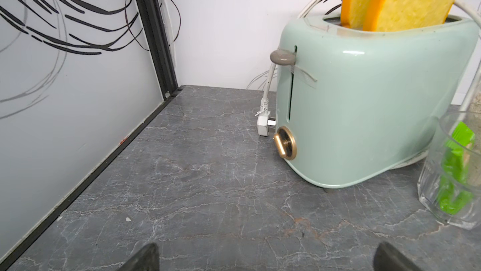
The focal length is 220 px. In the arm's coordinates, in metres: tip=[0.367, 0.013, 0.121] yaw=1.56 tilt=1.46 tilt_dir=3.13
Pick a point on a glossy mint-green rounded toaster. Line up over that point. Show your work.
Glossy mint-green rounded toaster: at (380, 95)
Going straight down, the gripper lands: below the image
Gap right in the image ≈ 0.105 m
Gap up in the image ≈ 0.132 m
Image right, in the arm's axes = (cos(yaw), sin(yaw)) = (cos(1.56), sin(1.56)) = (0.011, 1.000)
Image up, in the arm's axes = (-sin(yaw), cos(yaw)) = (-1.000, 0.011)
Move = gap right * image right + gap up * image up = 0.105 * (0.011, 1.000) + 0.132 * (-1.000, 0.011) = (-0.131, 0.106) m
Goal = tip + move = (0.367, 0.013) + (-0.131, 0.106) = (0.236, 0.119) m
Distance to move = sqrt((-0.131)^2 + 0.106^2) = 0.169 m
Lined up before moving (within 0.02 m)? 0.169 >= 0.02, so no
